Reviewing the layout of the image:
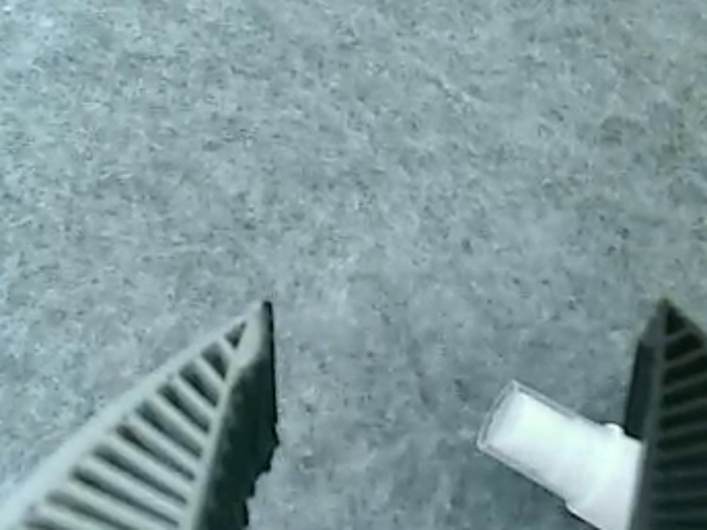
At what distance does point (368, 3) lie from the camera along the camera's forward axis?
24.4cm

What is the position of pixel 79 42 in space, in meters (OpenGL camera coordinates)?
(-0.070, 0.057, -0.236)

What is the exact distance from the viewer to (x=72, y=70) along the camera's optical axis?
0.23 metres

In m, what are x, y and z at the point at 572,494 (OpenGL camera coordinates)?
(0.047, -0.049, -0.200)

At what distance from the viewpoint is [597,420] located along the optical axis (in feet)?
0.71

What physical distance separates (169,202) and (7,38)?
0.06 metres

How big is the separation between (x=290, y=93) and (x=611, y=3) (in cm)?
9.4

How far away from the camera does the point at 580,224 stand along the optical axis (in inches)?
9.00

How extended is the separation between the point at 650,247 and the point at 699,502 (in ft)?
0.47

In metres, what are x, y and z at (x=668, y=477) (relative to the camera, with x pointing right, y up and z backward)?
(0.034, -0.023, -0.100)

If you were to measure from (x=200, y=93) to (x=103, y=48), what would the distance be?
0.03 metres

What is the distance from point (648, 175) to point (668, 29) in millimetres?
47

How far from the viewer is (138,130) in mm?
229

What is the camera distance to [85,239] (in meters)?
0.22

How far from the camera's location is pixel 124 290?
0.708 feet

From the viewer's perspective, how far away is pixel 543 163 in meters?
0.23

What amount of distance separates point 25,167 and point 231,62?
0.06 metres

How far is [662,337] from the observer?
0.408 ft
